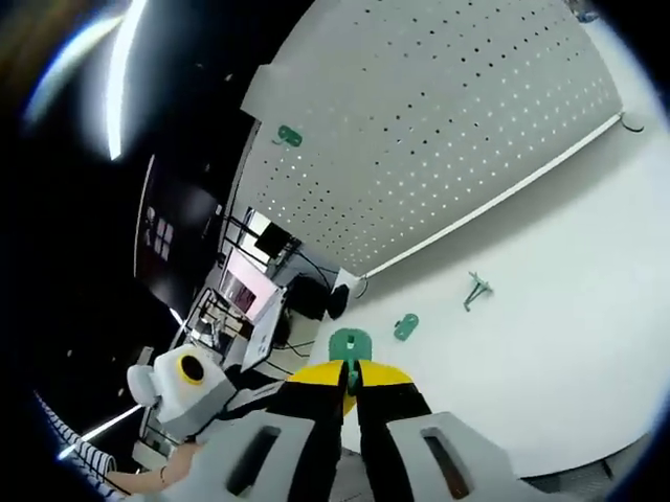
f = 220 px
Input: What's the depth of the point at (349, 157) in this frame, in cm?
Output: About 31.9 centimetres.
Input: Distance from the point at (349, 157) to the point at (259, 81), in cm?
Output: About 309.6 centimetres.
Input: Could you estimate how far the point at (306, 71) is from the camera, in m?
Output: About 0.221 metres.
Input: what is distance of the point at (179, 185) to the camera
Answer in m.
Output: About 0.504 metres.
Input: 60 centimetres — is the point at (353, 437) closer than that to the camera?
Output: Yes.
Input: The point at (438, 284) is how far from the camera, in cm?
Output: About 32.4 centimetres.
